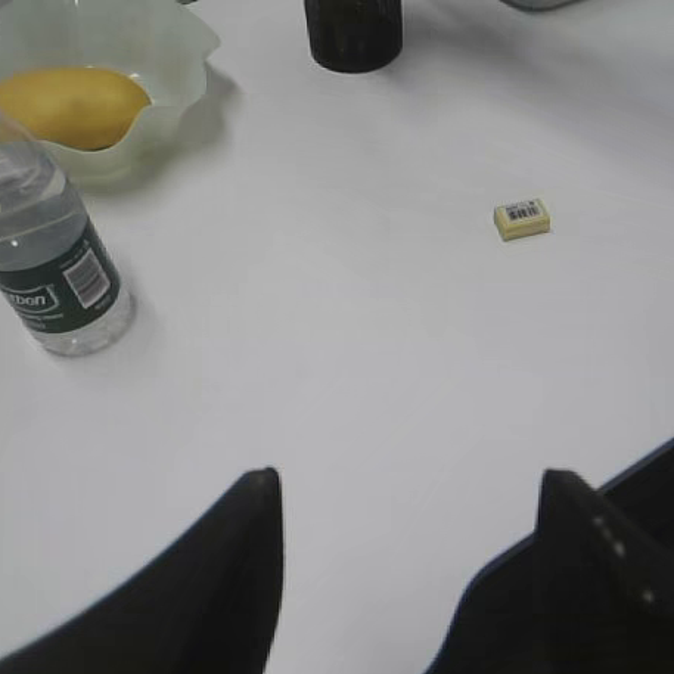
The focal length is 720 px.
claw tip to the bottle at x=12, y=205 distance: 0.303 m
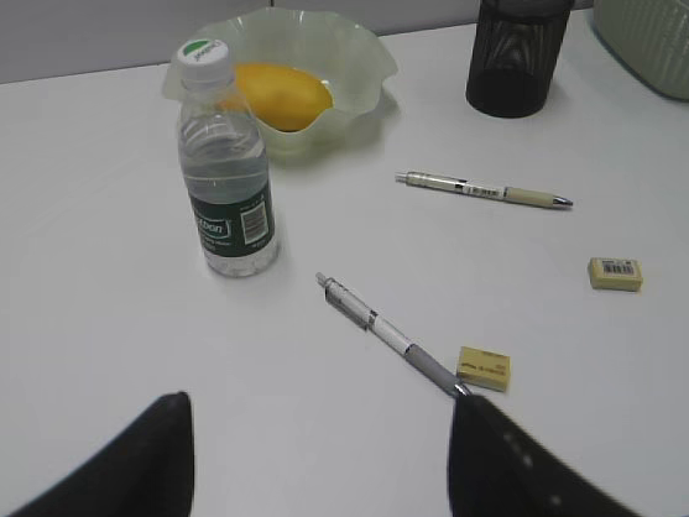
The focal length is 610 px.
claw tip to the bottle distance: 0.291 m
